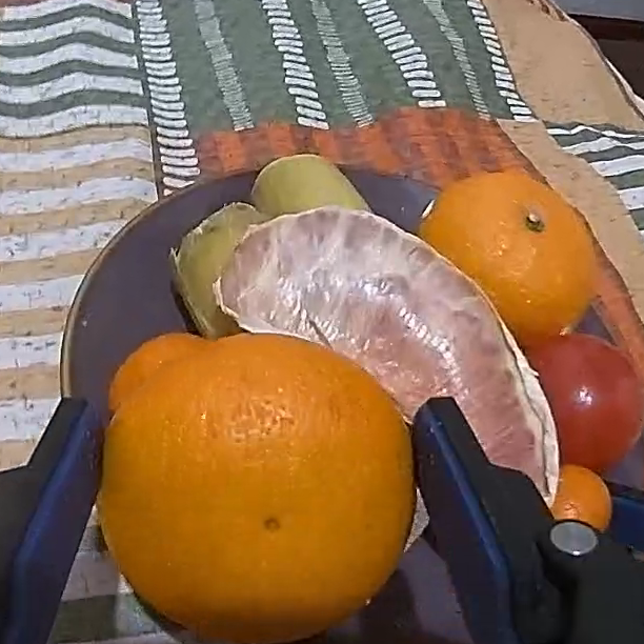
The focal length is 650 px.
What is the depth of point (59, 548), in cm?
8.4
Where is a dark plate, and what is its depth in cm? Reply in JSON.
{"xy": [408, 634], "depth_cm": 13.8}
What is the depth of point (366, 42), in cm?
34.1
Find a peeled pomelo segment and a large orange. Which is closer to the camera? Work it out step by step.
Peeled pomelo segment: pixel (350, 282), depth ~ 15.9 cm
Large orange: pixel (257, 467), depth ~ 10.2 cm
Comparison: 10.2 < 15.9
Closer to the camera: large orange
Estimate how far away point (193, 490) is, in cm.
10.2
